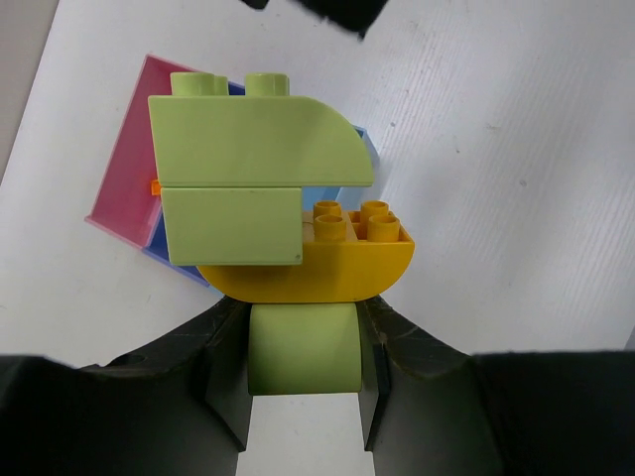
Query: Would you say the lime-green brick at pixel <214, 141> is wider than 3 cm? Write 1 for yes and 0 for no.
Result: 0
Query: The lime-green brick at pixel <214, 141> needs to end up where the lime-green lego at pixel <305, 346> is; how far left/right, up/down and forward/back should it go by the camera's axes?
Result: right 2 cm, down 5 cm, forward 2 cm
